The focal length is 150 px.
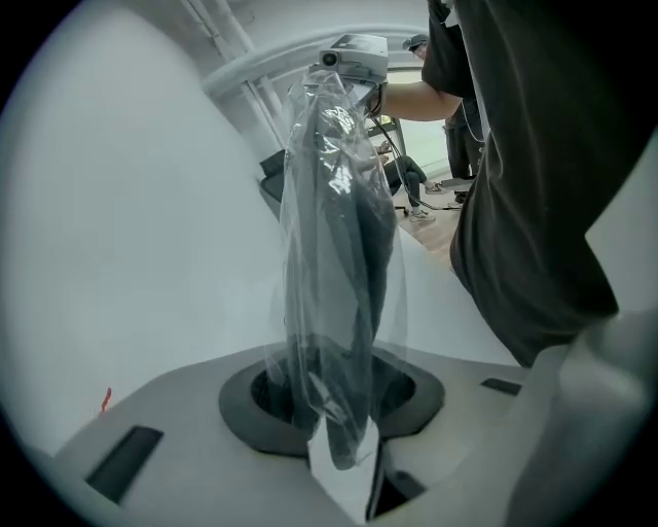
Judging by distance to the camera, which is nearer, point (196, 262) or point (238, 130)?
point (196, 262)

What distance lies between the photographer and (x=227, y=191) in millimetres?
698

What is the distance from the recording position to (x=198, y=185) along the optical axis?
47.6 cm

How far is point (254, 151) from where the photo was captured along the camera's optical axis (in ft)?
5.215

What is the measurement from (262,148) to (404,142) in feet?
6.847

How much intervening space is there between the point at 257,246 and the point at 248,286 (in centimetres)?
30.5

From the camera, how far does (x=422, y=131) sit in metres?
1.845

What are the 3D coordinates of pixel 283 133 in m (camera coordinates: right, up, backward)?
(-0.510, 1.385, -1.350)

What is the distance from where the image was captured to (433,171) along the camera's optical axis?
2.228 metres

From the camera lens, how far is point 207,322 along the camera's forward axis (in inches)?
12.59

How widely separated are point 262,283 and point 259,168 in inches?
67.84

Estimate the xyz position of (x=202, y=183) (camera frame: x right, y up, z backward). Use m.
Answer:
(-0.539, 0.328, -0.499)

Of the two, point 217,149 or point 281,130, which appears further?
point 281,130

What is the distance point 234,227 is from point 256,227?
24.9 centimetres

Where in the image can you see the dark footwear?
(360, 237)

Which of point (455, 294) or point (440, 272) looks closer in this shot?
point (455, 294)

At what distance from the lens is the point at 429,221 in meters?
1.463

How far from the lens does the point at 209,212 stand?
49.9 centimetres
